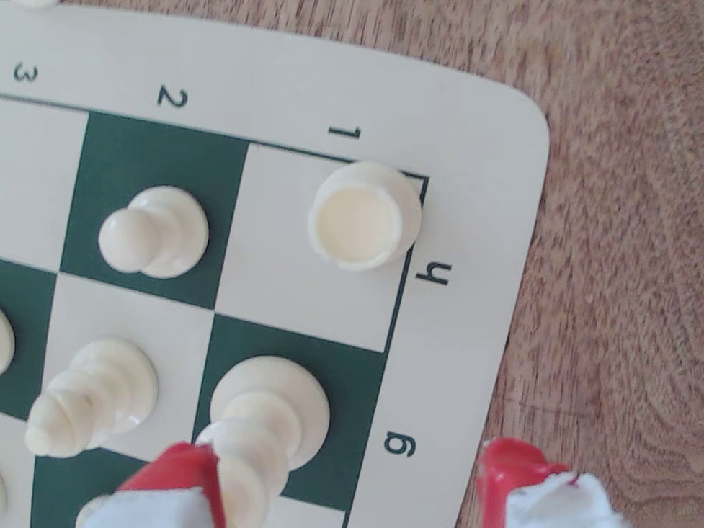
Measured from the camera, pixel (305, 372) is 18.1 centimeters away.
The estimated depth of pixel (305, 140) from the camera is 18.0 centimeters.
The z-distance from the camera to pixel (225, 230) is 18.2 centimeters.
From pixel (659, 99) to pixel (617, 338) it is 5.1 centimeters.
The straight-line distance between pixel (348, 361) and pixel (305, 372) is 0.9 centimeters.
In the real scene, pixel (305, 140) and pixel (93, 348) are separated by 6.3 centimeters, point to point.
